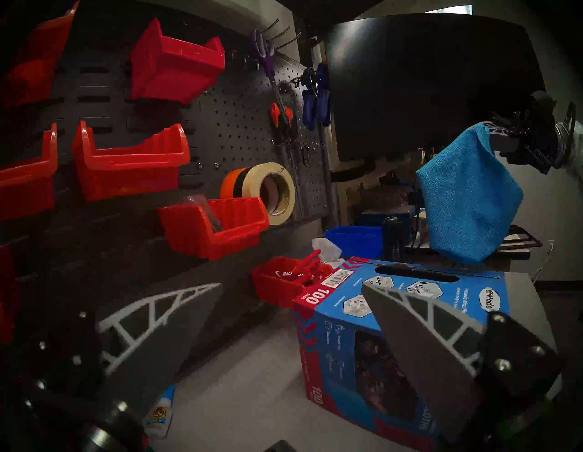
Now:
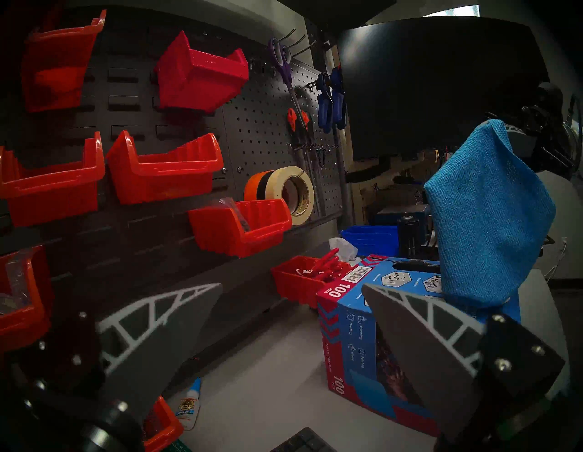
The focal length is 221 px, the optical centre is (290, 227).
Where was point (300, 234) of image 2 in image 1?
[283, 235]
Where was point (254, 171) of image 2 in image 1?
[233, 168]
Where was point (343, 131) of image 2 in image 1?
[328, 129]
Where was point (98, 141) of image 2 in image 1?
[53, 134]
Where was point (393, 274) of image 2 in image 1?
[375, 279]
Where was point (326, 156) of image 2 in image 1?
[310, 154]
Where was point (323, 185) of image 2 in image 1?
[307, 183]
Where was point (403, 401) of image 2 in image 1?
[384, 414]
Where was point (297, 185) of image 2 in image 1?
[278, 183]
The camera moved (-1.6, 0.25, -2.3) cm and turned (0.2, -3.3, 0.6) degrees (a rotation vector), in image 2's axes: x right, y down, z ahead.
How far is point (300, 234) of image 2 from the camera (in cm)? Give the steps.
In image 1: (283, 235)
Lens distortion: small
Without the rotation = (283, 235) rotated by (-0.2, 3.3, -0.6) degrees = (296, 236)
Shift in x = 296 − 300 = -4 px, too small to triangulate
Depth ≈ 64.6 cm
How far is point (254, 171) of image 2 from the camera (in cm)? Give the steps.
In image 1: (233, 168)
Lens distortion: small
Without the rotation = (233, 168) rotated by (-0.2, 3.3, -0.6) degrees = (246, 170)
Shift in x = 246 − 254 = -8 px, too small to triangulate
Depth ≈ 50.8 cm
